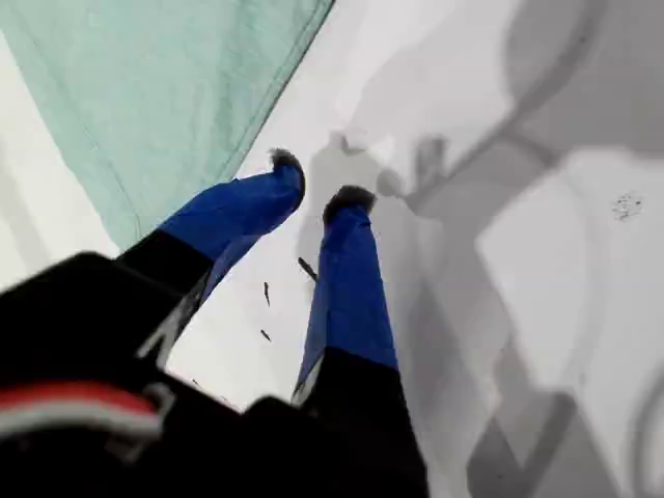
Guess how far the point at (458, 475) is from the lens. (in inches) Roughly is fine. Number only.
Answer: 8
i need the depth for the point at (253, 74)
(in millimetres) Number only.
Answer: 213
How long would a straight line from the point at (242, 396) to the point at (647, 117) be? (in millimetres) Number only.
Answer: 205
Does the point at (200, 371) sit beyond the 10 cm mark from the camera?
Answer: Yes
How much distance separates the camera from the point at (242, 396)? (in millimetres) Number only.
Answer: 254
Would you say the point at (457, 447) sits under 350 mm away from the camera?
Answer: Yes
